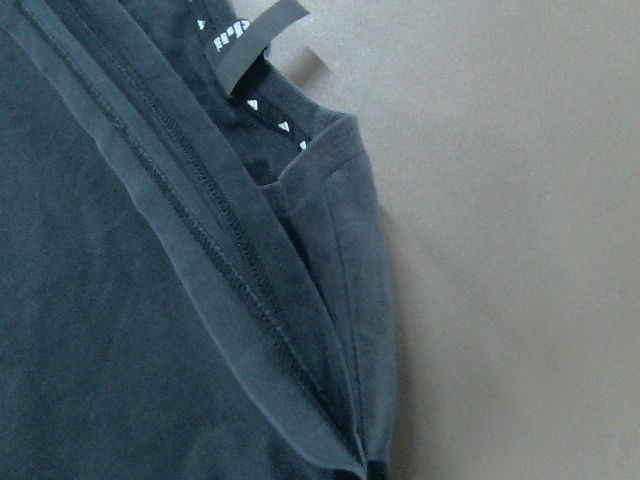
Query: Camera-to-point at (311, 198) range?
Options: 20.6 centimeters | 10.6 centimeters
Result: 20.6 centimeters
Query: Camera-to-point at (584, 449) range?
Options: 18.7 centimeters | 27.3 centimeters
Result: 18.7 centimeters
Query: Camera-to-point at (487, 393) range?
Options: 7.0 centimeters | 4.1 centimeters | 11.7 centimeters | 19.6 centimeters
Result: 19.6 centimeters
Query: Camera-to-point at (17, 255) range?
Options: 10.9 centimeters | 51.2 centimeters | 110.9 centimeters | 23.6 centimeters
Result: 23.6 centimeters
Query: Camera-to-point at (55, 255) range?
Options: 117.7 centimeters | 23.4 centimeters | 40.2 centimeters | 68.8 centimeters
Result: 23.4 centimeters
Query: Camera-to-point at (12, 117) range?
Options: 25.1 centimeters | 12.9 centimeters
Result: 25.1 centimeters
